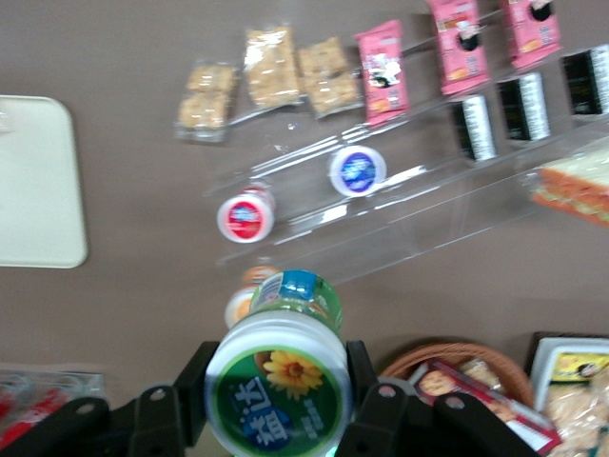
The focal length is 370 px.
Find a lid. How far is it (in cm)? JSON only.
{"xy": [358, 168], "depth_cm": 40.0}
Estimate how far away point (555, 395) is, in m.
0.620
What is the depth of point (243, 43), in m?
0.522
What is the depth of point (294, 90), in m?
0.491
